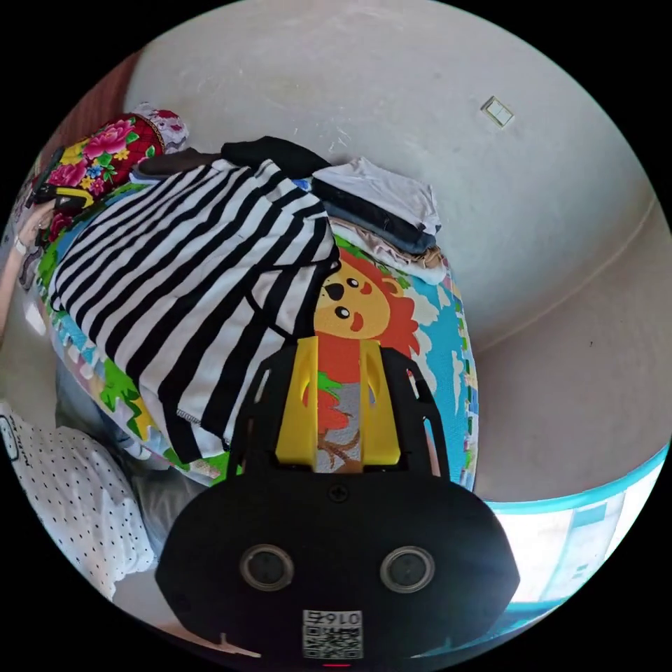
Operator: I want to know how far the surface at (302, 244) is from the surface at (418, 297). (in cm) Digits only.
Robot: 37.6
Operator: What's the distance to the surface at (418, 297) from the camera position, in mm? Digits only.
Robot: 574
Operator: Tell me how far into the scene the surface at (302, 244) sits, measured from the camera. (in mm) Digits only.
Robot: 494
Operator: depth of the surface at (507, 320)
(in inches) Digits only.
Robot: 43.2
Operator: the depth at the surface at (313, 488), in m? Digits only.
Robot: 0.046
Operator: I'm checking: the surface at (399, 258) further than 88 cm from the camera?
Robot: no
